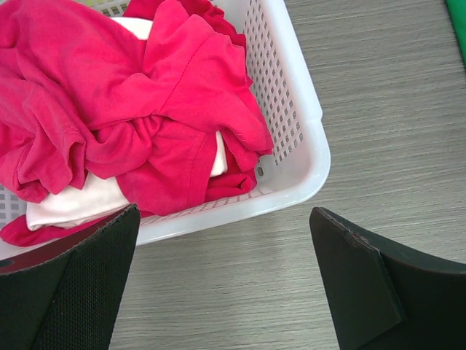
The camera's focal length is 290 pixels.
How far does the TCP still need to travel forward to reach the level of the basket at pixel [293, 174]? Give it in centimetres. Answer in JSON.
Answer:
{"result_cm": 8.0}
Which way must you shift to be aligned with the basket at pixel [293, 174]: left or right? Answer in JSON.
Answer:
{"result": "right"}
